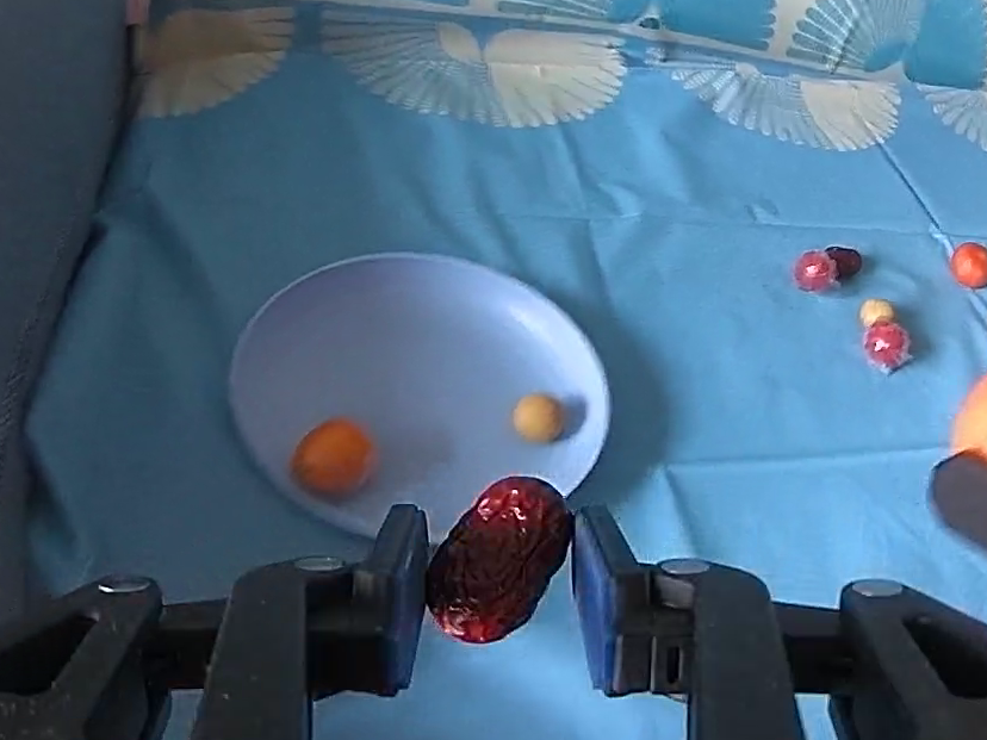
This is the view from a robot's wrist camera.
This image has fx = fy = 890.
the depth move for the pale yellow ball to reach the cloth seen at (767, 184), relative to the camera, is farther
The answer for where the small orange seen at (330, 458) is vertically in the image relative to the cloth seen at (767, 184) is down.
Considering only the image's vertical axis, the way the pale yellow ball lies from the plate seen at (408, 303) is down.
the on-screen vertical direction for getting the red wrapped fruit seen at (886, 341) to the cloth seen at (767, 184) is up
